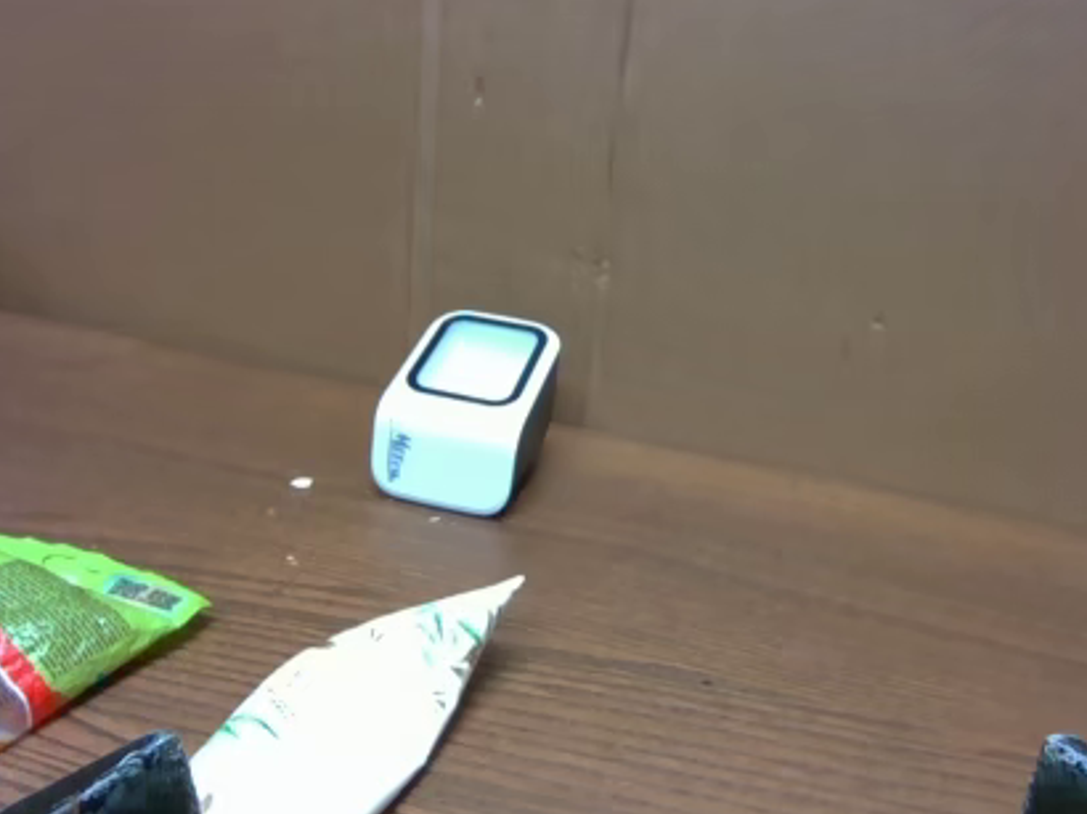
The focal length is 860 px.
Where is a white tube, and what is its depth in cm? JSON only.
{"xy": [322, 746], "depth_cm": 29.5}
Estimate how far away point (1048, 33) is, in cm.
50.5
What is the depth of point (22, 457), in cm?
52.2
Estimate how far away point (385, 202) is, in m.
0.643
